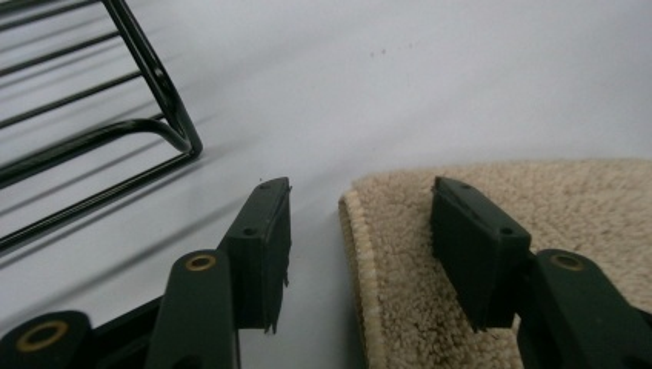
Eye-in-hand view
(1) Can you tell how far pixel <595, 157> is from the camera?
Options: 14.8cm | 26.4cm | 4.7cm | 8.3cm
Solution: 14.8cm
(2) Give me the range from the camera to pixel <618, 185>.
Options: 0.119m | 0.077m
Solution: 0.119m
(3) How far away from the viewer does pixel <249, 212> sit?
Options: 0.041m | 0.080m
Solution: 0.080m
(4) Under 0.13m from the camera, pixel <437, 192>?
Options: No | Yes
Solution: Yes
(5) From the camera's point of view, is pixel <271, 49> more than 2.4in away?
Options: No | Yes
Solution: Yes
